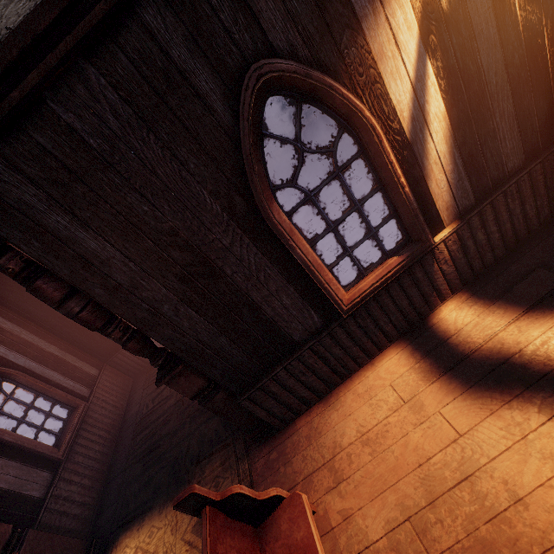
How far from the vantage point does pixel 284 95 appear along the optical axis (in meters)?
2.04

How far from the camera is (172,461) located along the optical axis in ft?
14.1

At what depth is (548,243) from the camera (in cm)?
303

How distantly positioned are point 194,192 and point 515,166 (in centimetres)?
315

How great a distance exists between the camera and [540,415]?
2170 millimetres

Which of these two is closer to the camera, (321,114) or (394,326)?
(394,326)

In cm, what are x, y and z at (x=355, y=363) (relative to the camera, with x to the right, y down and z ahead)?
(95, 104, 335)

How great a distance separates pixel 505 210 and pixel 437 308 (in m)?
1.25

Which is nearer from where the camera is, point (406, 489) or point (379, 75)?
point (379, 75)

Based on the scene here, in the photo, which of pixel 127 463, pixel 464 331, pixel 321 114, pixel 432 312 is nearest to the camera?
pixel 464 331

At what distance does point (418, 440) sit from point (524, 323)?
151cm

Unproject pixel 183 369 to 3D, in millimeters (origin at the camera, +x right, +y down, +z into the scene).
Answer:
(-950, 941, 2828)

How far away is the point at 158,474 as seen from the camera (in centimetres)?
429

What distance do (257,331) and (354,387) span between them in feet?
4.68

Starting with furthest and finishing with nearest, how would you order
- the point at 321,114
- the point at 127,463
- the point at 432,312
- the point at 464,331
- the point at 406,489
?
1. the point at 321,114
2. the point at 127,463
3. the point at 432,312
4. the point at 464,331
5. the point at 406,489

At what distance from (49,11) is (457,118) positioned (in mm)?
2968

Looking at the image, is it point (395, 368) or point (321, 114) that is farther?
point (321, 114)

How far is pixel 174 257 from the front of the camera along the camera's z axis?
2.31 metres

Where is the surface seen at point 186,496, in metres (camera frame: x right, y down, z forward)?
(-0.67, 1.64, 2.07)

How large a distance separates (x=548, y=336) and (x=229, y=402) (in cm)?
318

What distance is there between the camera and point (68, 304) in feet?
7.55

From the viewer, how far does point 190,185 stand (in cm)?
212

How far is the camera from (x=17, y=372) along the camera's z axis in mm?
5109
